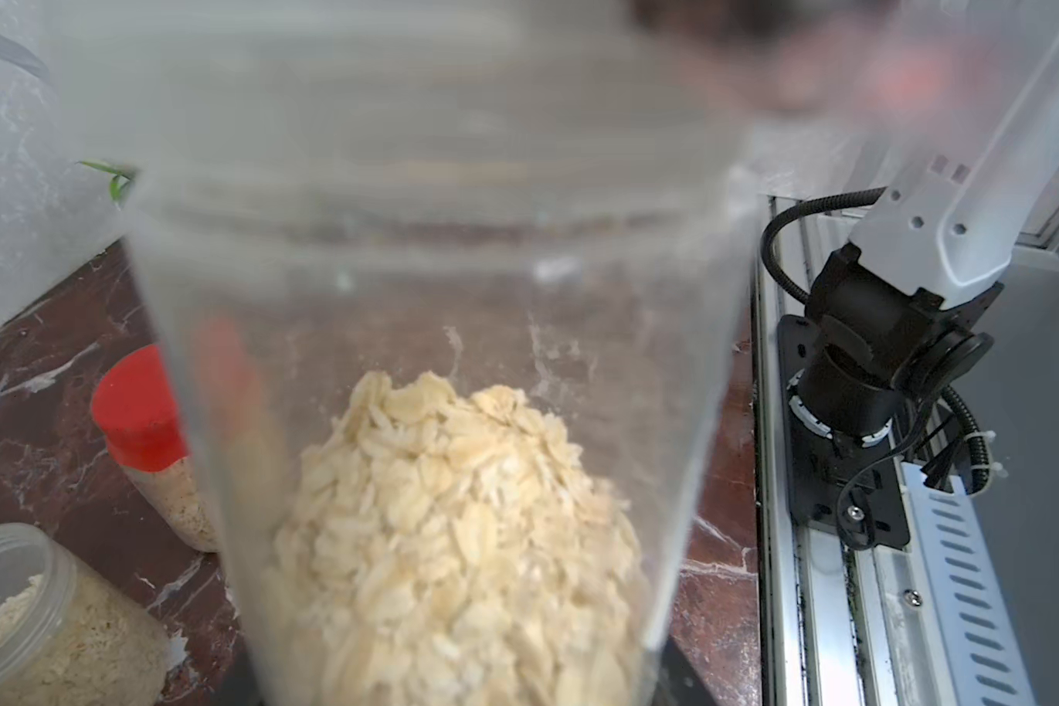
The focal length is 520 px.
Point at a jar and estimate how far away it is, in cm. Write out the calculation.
Location: (134, 410)
Opposite edges: (118, 361), (171, 529)
Apparent size = √((171 − 118)² + (529 − 361)²) = 176 px
Physical size ≈ 10.3 cm
Depth = focal length × physical size ÷ apparent size = 520 × 10.3 ÷ 176 = 30.4 cm
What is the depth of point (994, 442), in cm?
40.5
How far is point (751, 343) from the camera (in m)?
0.489
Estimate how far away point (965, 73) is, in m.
0.251
